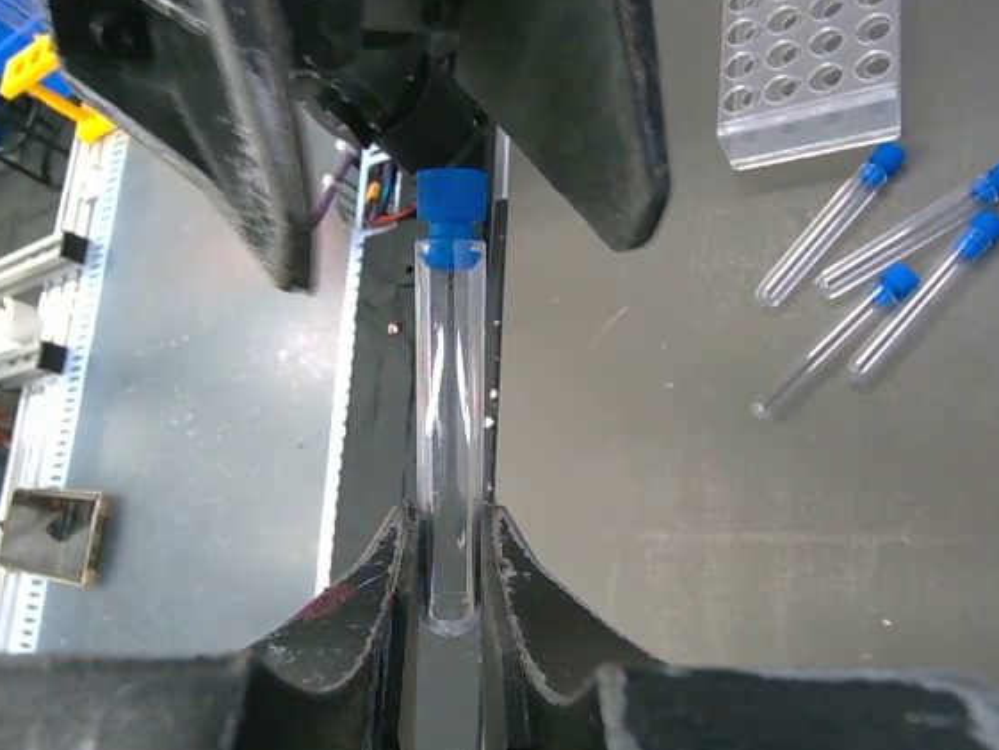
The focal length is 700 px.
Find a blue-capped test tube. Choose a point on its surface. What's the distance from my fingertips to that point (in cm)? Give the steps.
Where the fingertips would meet: at (455, 521), depth ≈ 14.9 cm
Blue-capped test tube: at (898, 278), depth ≈ 29.9 cm
Forward = object depth − fingertip depth = 29.9 − 14.9 = 15.0 cm
Right of the fingertips ≈ 18.8 cm
Down from the fingertips ≈ -8.4 cm
Total distance = √(forward² + right² + down²) = √(15.0² + 18.8² + (-8.4)²) = 25.5 cm
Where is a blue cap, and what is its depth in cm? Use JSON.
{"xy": [985, 228], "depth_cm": 28.5}
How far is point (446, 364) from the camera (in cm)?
12.5
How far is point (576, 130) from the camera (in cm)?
12.6
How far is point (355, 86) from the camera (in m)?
0.353
